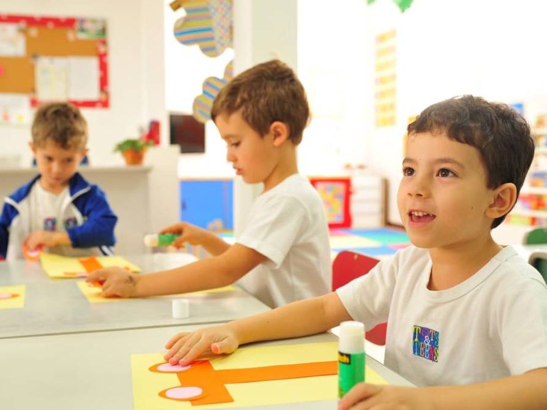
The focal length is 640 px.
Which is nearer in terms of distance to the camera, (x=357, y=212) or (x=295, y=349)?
(x=295, y=349)

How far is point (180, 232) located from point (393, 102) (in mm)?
6167

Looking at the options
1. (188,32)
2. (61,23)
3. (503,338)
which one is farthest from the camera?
(61,23)

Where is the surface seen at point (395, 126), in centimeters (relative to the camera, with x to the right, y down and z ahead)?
(140, -90, 731)

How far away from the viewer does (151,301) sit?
1238 mm

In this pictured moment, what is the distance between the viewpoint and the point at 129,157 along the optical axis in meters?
3.69

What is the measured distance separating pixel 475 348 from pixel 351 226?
21.7 feet

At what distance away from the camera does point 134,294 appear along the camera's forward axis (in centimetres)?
127

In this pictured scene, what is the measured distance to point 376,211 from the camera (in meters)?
7.47

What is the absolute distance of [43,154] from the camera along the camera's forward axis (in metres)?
1.97

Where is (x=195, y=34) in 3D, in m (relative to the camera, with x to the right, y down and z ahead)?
(-0.26, -0.58, 2.17)

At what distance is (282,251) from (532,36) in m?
4.68

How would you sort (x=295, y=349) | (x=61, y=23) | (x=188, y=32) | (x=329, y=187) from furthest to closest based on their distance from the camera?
(x=329, y=187)
(x=61, y=23)
(x=188, y=32)
(x=295, y=349)

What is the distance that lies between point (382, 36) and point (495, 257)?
279 inches

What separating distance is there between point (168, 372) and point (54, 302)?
0.52 metres

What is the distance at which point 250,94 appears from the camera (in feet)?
4.69

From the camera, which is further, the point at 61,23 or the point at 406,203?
the point at 61,23

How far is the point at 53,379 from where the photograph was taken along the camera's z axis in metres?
0.77

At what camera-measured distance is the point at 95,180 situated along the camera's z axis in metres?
3.68

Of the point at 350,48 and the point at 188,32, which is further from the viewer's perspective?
the point at 350,48

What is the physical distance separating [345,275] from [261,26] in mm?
912

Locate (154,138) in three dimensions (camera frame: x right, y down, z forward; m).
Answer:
(-0.86, -0.48, 4.60)

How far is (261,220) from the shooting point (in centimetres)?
132
